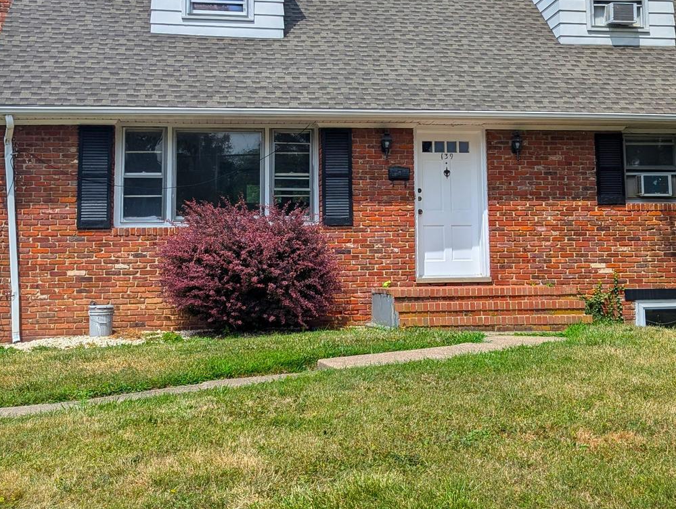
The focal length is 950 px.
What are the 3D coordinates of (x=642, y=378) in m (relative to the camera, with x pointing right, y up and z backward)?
(2.14, -0.87, -6.63)

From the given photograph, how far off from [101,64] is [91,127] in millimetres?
1061

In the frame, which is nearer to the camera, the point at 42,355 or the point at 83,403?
the point at 83,403

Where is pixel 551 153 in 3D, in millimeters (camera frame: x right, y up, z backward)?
(2810, 1323, -12249)

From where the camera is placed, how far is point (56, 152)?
11475mm

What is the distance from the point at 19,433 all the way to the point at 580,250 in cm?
813

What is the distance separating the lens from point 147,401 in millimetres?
7007

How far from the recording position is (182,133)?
11924 mm

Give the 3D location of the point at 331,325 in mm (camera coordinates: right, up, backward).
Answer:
(-73, -868, -11882)

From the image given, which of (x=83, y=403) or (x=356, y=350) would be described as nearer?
(x=83, y=403)

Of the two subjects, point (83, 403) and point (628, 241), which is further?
point (628, 241)

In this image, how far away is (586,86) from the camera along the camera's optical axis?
12459 millimetres

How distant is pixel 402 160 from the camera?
12.1m

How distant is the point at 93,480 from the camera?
15.9 feet

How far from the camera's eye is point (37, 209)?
37.5 ft

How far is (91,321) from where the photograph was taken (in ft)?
37.5

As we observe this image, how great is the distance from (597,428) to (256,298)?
6.18 metres

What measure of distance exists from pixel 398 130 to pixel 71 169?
404 cm

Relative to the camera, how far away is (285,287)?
11.0 meters

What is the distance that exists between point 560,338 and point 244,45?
20.0 feet

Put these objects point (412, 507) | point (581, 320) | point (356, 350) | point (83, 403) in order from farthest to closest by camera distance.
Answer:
point (581, 320), point (356, 350), point (83, 403), point (412, 507)

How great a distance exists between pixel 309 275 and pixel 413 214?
5.59 feet

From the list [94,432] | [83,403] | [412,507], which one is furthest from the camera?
[83,403]
